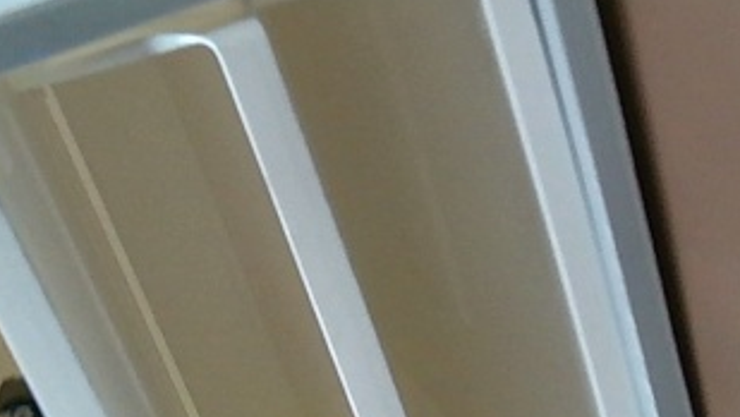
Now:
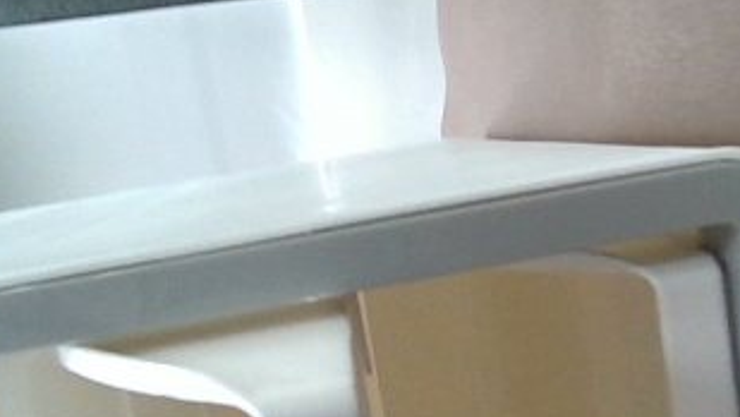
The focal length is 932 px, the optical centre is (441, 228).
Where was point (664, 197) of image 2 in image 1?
out of view
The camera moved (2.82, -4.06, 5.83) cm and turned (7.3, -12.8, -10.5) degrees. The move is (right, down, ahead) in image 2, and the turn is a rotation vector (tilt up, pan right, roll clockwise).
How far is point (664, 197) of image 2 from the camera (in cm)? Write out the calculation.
Same point in image 1: out of view, so can't triangulate
Depth by eye ~ 15.6 cm
